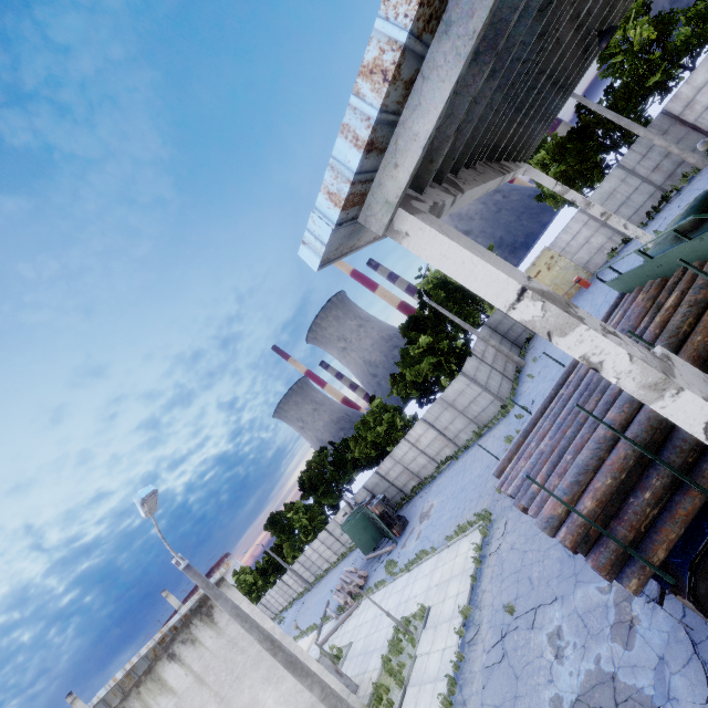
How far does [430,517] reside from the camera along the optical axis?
75.5 feet

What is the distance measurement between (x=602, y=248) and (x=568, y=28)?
21013 mm

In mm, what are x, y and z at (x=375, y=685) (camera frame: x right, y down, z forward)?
(884, 13571, 14500)

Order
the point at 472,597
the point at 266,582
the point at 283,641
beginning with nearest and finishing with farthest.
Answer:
the point at 472,597, the point at 283,641, the point at 266,582

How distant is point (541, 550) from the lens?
37.1 feet

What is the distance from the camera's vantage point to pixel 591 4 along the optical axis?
26.0 ft

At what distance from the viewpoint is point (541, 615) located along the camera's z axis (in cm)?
959

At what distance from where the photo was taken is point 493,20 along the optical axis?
313cm

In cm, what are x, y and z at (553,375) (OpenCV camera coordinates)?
(1122, 121, 1989)

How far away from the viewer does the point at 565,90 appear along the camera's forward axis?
445 inches

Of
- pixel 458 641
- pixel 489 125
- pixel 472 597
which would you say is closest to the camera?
pixel 489 125

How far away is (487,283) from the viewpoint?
3.36 meters

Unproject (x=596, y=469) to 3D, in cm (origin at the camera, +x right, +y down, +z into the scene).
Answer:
(401, 191, 584)

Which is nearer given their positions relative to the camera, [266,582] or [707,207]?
[707,207]

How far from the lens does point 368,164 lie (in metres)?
2.91

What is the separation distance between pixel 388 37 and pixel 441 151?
160cm

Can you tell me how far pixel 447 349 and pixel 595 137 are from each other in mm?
16795

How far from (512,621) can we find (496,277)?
38.0 feet

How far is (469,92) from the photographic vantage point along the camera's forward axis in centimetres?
343

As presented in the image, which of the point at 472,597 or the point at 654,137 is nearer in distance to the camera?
the point at 472,597

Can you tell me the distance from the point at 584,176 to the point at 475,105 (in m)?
30.7

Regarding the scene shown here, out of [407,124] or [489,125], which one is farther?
[489,125]

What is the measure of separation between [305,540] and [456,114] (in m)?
51.1
